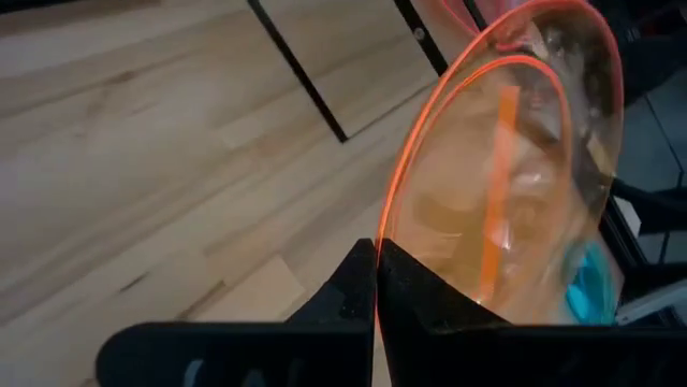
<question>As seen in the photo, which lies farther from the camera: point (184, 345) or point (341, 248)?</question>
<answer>point (341, 248)</answer>
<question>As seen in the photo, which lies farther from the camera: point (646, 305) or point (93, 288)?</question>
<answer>point (646, 305)</answer>
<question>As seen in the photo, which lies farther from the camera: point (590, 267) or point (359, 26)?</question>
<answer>point (590, 267)</answer>
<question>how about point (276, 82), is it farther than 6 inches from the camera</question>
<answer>yes</answer>
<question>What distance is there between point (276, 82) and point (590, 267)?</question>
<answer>23.5 inches</answer>
